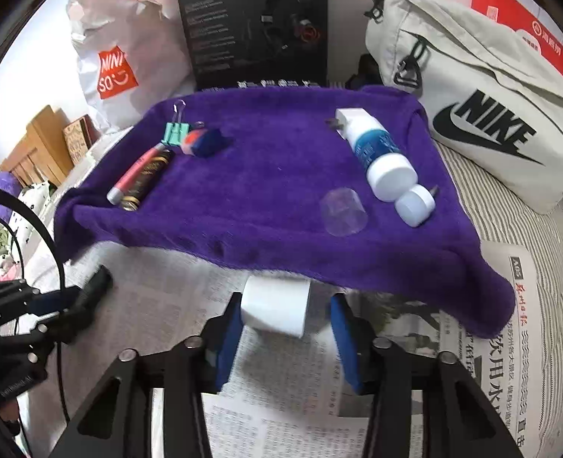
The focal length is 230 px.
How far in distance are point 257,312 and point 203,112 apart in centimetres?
26.2

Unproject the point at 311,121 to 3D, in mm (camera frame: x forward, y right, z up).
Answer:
(231, 33, 119)

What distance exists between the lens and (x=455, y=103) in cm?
15.9

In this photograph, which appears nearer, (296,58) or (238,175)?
(238,175)

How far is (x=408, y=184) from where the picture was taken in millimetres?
141

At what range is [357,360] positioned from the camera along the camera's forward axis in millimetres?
67

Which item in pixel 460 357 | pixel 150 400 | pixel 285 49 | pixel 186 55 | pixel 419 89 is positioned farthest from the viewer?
pixel 186 55

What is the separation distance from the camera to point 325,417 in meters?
0.086

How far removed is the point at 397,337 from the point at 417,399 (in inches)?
1.62

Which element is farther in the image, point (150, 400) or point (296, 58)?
point (296, 58)

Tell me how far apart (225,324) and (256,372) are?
4.2 cm

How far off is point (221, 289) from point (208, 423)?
8.3 cm

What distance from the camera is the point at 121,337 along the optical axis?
0.384 ft

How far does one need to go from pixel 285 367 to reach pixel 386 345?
0.196ft

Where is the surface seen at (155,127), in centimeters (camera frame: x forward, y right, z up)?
(24.7, -16.5, 13.5)

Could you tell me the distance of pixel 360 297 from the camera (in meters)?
0.125

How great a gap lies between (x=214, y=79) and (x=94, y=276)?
12.62 inches

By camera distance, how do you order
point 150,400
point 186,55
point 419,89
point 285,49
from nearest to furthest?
point 150,400 < point 419,89 < point 285,49 < point 186,55

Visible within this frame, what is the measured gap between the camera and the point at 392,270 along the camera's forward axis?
10.4 cm

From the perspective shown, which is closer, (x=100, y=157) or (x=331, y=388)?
(x=331, y=388)

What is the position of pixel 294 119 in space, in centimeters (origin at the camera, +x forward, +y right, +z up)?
(23.6, 1.4, 12.3)

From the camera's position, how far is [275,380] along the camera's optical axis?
10.2cm

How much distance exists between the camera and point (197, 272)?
0.144 meters
